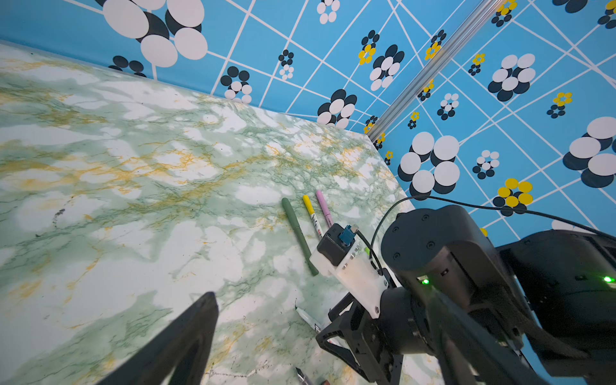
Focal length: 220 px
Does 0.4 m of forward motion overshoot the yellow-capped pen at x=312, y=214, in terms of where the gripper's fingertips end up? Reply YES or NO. YES.
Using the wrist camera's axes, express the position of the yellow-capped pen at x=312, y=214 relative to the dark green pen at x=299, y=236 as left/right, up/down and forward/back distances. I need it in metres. 0.020 m to the right, 0.029 m up and 0.050 m forward.
